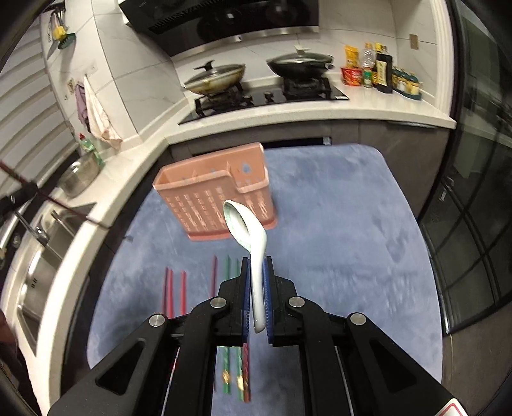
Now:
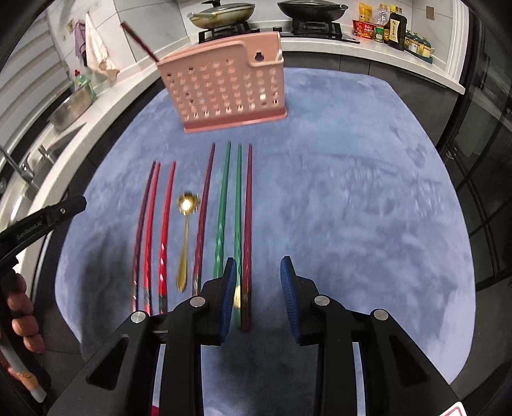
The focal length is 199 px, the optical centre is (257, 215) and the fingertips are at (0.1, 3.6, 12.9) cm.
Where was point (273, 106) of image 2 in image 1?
[263, 219]
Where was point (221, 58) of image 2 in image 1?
[211, 187]
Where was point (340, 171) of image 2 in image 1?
[320, 284]
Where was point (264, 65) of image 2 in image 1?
[250, 190]
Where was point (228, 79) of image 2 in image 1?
[220, 204]
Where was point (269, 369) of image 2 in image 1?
out of view
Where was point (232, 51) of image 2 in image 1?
[220, 181]
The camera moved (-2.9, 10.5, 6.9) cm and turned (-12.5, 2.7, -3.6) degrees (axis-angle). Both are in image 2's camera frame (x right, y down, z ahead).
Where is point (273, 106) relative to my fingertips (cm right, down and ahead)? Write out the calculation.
Match in image 1: (263, 219)
Lens distortion: too large to triangulate
Depth ≈ 28.6 cm
Right of the camera ≈ 2.6 cm
Down from the camera ≈ -17.6 cm
From the fingertips = (right, down, depth) − fingertips = (2.6, -17.6, 28.6) − (0.1, 3.6, 12.9) = (2.5, -21.2, 15.7) cm
Between the fingers? no
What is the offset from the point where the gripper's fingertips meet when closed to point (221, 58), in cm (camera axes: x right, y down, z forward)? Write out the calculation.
Match in image 1: (211, 187)
Lens distortion: too large to triangulate
Depth ≈ 20.4 cm
Right of the camera ≈ -4.8 cm
Down from the camera ≈ -21.2 cm
From the fingertips = (right, down, depth) − fingertips = (-4.8, -21.2, 20.4) − (0.1, 3.6, 12.9) = (-4.9, -24.8, 7.5) cm
Between the fingers? no
